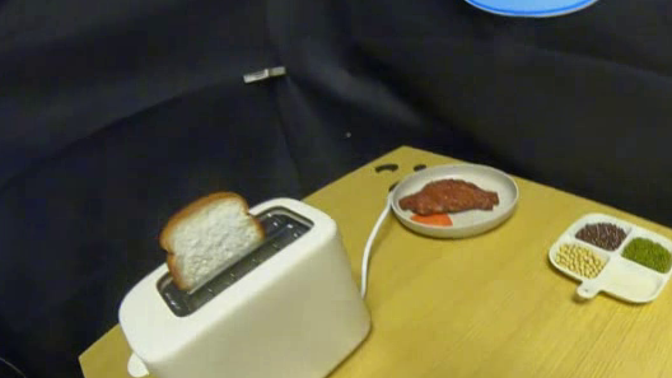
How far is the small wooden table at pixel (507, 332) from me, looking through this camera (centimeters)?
39.0 cm.
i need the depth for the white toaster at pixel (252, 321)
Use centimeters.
32.5 cm.
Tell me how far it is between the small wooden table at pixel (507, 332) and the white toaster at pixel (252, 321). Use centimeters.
26.7 cm.
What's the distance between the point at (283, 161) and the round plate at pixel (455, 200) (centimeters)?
62.6 cm.
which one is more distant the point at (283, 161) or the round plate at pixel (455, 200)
The point at (283, 161).
